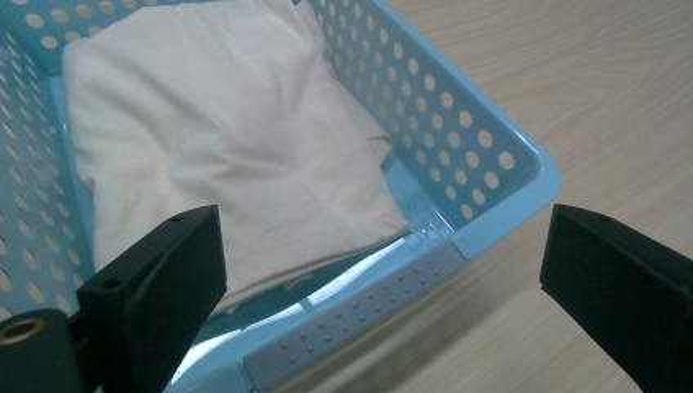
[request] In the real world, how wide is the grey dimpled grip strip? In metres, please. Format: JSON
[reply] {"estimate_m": 0.010}
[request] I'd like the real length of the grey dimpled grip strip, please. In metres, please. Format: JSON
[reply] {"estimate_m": 0.078}
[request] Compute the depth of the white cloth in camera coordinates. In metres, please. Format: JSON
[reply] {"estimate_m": 0.206}
